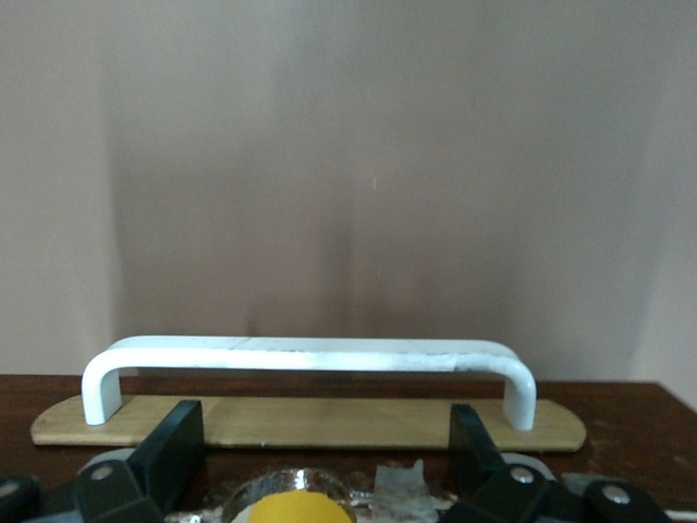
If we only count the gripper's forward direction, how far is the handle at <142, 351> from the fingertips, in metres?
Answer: 0.015 metres
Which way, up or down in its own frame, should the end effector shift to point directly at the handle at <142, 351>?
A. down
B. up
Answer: B. up
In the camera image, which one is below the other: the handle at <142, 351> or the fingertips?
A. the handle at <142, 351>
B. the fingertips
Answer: B. the fingertips
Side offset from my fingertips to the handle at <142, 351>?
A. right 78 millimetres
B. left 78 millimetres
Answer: B. left 78 millimetres
